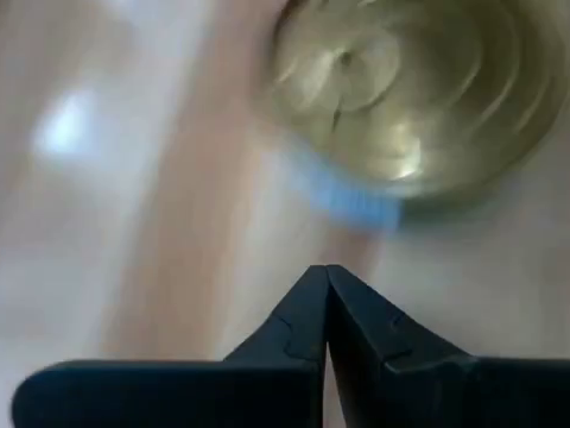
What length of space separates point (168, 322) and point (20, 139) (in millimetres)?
107

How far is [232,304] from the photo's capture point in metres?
0.127

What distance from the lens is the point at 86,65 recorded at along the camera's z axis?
0.171 meters

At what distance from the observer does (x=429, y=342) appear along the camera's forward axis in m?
0.062

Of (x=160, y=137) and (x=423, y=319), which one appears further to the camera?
(x=160, y=137)

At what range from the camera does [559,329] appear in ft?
0.353

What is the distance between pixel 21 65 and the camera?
179 mm

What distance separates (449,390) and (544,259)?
9.7 cm

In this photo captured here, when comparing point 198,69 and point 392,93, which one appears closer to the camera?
point 392,93

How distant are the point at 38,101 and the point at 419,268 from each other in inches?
6.77

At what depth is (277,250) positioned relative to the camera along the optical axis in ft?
0.426

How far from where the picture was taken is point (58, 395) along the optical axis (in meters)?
0.035

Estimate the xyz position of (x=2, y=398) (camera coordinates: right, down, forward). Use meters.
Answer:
(-0.096, 0.063, 0.131)

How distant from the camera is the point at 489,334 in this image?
0.111 metres

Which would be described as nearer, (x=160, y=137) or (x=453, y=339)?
(x=453, y=339)

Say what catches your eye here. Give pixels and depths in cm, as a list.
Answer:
- tin (422, 96): 13.3 cm

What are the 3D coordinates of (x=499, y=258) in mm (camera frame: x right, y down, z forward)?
(66, 14, 117)
